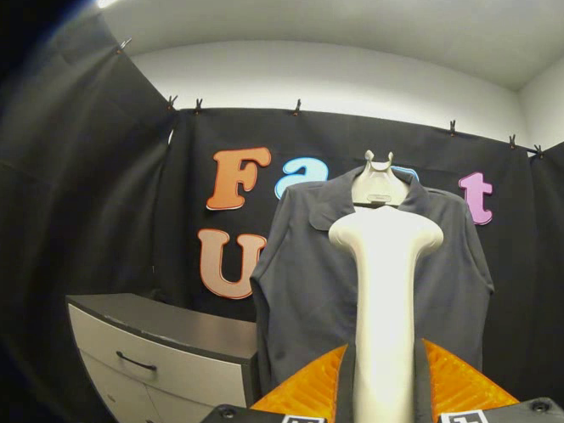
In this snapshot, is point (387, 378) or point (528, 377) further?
point (528, 377)

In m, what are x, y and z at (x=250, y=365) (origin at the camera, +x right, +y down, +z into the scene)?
(-0.084, 0.315, 0.443)

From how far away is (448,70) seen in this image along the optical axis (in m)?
1.936

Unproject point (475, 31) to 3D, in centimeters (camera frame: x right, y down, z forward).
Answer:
(133.1, -178.1, 140.2)

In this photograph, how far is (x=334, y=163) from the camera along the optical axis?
4.033 ft

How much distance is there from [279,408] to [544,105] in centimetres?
273.0

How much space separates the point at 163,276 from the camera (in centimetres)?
121.3

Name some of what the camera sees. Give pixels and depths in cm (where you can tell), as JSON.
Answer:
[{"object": "garment steamer", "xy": [385, 312], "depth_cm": 12.8}, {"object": "shirt", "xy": [308, 287], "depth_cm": 48.3}, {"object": "pale hanger", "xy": [376, 180]}]

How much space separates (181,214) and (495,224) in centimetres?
148.3

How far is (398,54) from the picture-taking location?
2.033 meters

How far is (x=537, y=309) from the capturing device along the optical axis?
0.805 meters

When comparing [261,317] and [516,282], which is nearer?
[261,317]

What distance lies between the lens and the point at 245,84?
2.012 meters

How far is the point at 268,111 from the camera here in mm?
1413

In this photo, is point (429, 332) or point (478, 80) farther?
point (478, 80)

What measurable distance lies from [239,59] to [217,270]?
6.731ft

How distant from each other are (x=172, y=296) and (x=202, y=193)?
1.839 ft

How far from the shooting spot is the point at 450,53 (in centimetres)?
176.6
